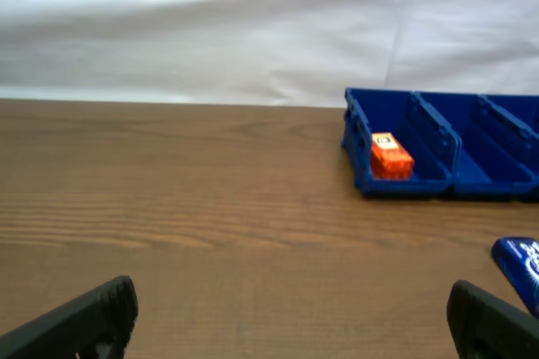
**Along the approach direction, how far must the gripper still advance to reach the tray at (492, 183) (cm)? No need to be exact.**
About 27 cm.

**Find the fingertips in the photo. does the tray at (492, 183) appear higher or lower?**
In the photo, the tray at (492, 183) appears higher than the fingertips.

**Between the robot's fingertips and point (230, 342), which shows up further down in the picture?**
Point (230, 342) is further down in the picture.

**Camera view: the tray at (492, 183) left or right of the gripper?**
Hmm, right.

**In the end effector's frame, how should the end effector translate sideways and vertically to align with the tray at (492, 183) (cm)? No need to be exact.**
The gripper should go 22 cm right and 9 cm down.

